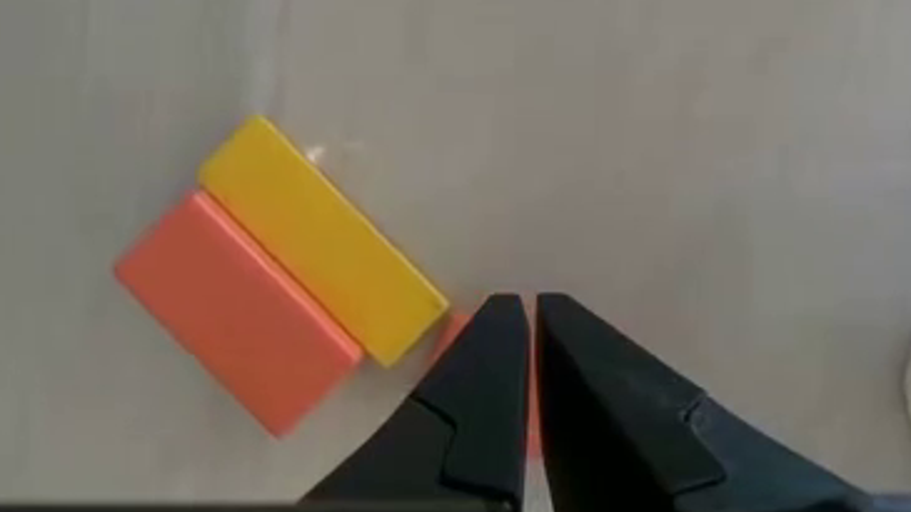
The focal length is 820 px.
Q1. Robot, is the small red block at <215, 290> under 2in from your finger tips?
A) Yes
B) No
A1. B

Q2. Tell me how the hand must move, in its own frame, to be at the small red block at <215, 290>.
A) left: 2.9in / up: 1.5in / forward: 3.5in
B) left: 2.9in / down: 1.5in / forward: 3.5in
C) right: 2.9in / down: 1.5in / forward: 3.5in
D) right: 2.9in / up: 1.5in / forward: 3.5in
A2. B

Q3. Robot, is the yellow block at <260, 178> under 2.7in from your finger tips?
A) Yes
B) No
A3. B

